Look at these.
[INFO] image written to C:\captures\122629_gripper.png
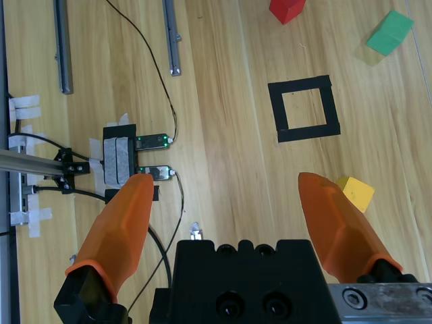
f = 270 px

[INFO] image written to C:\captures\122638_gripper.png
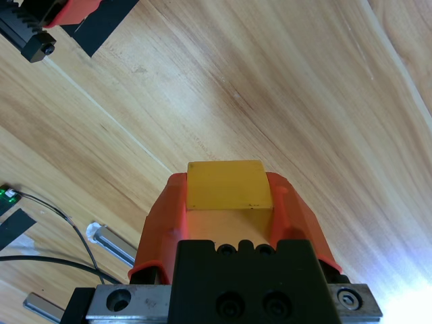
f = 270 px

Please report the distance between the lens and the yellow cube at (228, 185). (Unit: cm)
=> Somewhere near 13.1 centimeters.
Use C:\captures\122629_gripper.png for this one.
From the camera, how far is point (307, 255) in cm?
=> Somewhere near 7.8 centimeters.
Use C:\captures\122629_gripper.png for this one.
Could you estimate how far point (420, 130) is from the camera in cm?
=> Looks like 42.3 centimeters.
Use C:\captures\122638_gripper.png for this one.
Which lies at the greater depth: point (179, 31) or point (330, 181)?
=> Point (330, 181) is more distant.
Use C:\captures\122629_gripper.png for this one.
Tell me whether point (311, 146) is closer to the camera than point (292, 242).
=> No
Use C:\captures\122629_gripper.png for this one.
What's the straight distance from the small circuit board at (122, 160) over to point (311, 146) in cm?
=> Roughly 30.2 centimeters in a straight line.
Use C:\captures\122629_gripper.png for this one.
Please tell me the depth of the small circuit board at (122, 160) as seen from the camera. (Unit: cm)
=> Its depth is about 41.7 centimeters.
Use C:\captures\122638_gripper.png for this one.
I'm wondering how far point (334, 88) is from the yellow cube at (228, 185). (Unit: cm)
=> About 15.4 centimeters.
